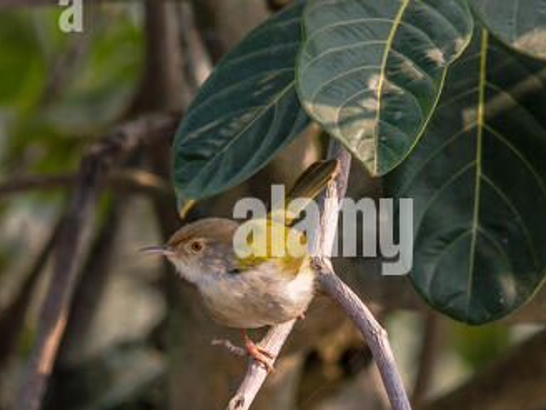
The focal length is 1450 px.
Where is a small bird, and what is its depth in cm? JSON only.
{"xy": [252, 264], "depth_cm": 58.5}
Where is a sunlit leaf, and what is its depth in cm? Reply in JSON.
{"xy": [490, 184], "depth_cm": 59.4}
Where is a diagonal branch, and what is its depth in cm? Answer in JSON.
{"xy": [67, 277], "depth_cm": 69.4}
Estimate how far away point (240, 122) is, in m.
0.586
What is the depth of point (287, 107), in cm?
58.8
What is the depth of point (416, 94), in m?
0.511
